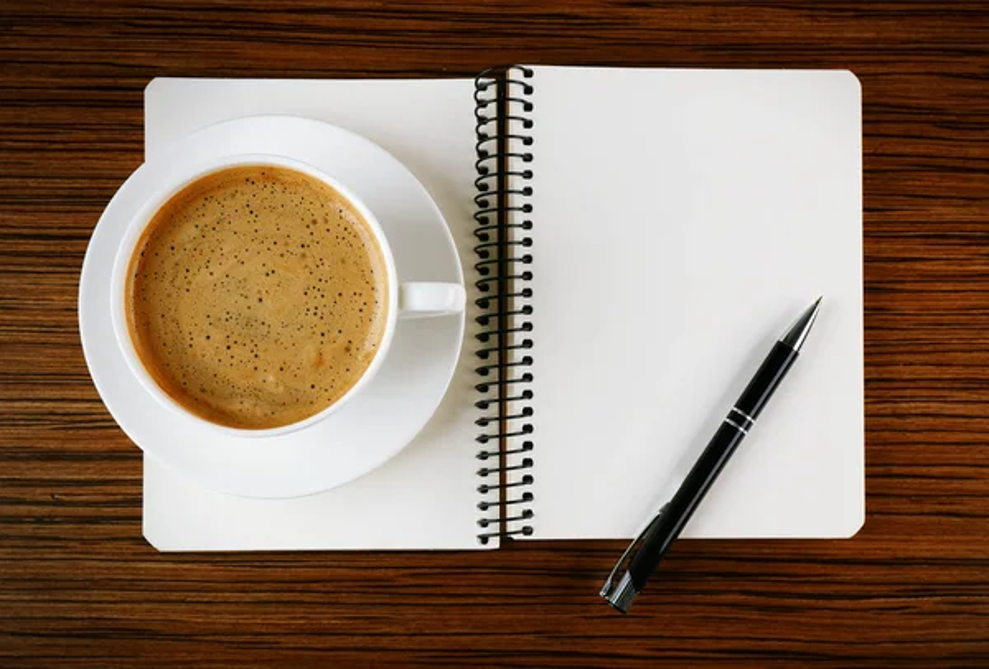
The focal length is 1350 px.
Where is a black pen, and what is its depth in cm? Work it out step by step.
Pixel: (706, 467)
Opposite edges: (614, 605), (818, 299)
Apparent span = √((818 − 614)² + (605 − 299)²) = 368 px
Actual span ≈ 14.1 cm
Distance = focal length × actual span / apparent span = 1350 × 14.1 / 368 = 51.7 cm
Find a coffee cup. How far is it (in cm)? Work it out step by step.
Pixel: (249, 284)
Opposite edges: (111, 310), (464, 294)
Apparent span = √((464 − 111)² + (310 − 294)²) = 353 px
Actual span ≈ 12.3 cm
Distance = focal length × actual span / apparent span = 1350 × 12.3 / 353 = 47.0 cm
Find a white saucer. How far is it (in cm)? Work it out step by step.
Pixel: (363, 412)
Opposite edges: (211, 485), (373, 145)
Apparent span = √((373 − 211)² + (485 − 145)²) = 377 px
Actual span ≈ 13.8 cm
Distance = focal length × actual span / apparent span = 1350 × 13.8 / 377 = 49.4 cm
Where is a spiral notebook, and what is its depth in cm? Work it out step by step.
Pixel: (594, 304)
Opposite edges: (149, 462), (861, 234)
Apparent span = √((861 − 149)² + (462 − 234)²) = 748 px
Actual span ≈ 29.2 cm
Distance = focal length × actual span / apparent span = 1350 × 29.2 / 748 = 52.7 cm
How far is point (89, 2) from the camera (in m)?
0.532
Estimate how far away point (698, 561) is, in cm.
53.7
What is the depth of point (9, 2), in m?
0.531
